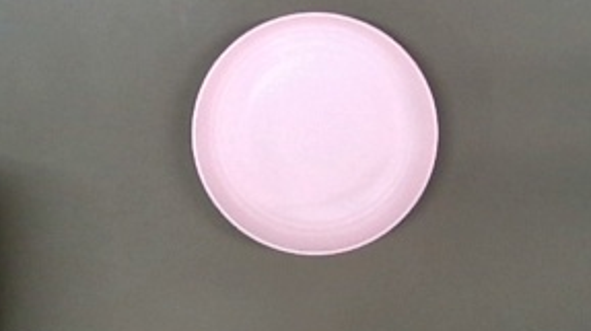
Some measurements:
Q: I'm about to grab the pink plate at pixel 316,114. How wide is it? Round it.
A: Approximately 20cm
